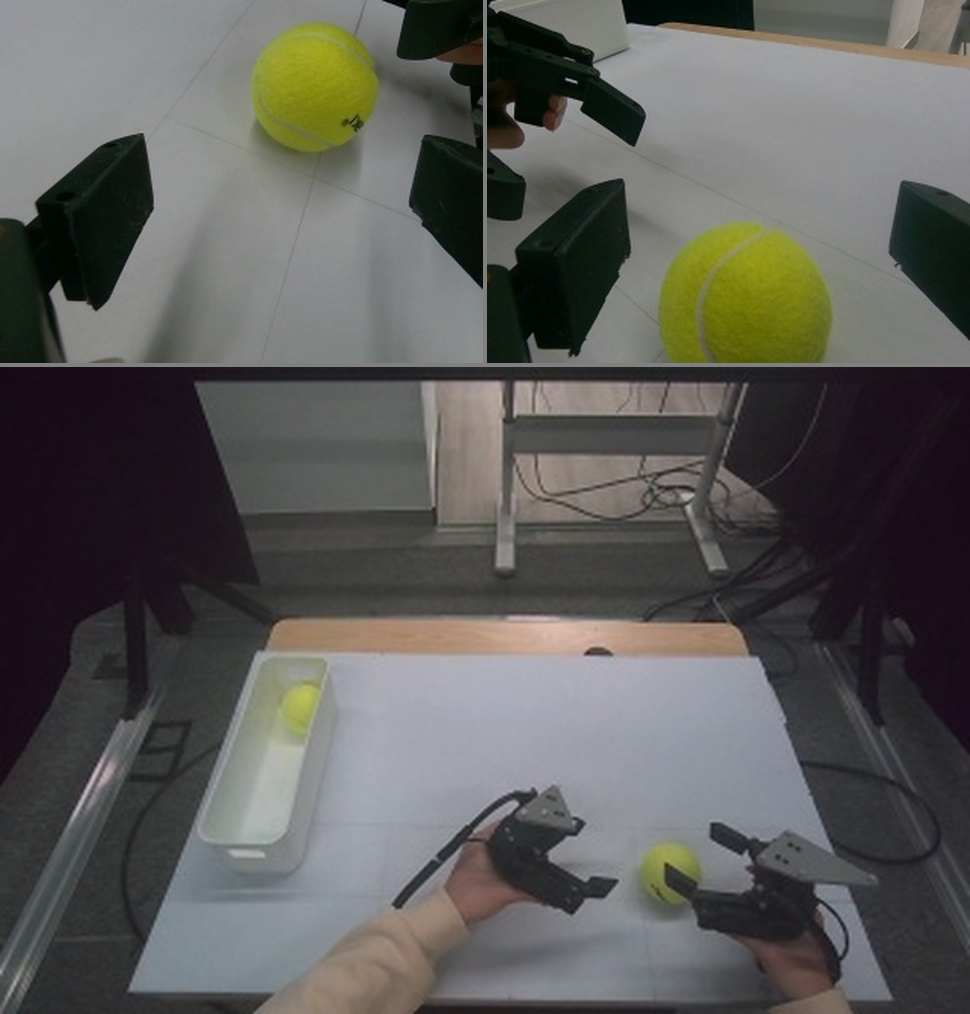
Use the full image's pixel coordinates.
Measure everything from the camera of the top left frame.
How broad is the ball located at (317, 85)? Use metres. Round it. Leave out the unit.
0.06

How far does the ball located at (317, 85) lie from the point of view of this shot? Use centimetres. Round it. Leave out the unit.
15

